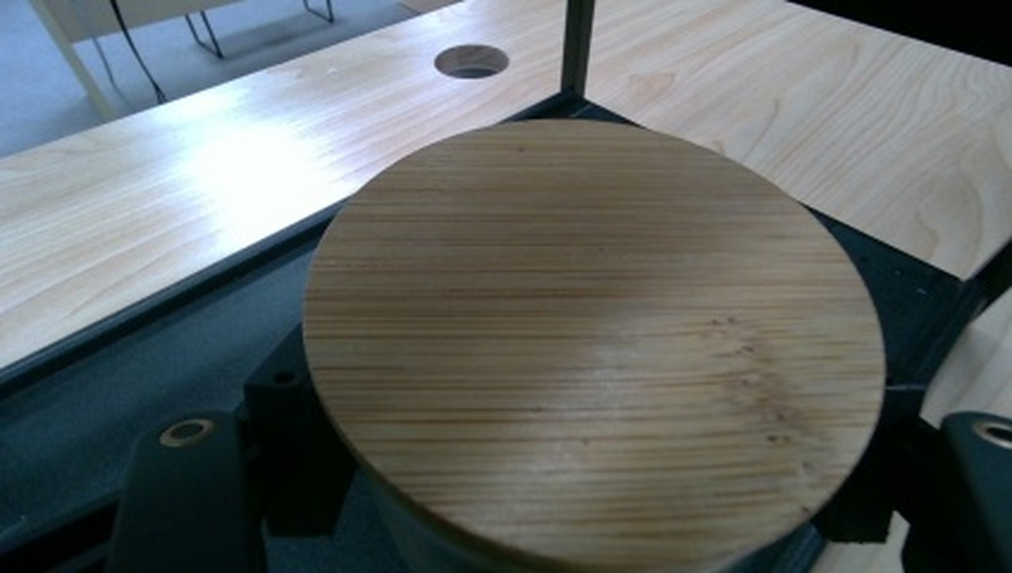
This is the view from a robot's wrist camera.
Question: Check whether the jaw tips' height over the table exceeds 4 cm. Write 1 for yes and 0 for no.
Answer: 1

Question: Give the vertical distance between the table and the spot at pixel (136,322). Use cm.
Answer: Around 1.7 cm

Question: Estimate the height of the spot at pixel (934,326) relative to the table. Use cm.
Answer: Around 2.1 cm

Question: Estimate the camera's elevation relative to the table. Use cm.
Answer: Around 15.9 cm

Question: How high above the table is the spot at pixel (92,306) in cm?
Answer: Around 0.0 cm

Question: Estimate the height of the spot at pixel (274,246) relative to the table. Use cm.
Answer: Around 1.7 cm

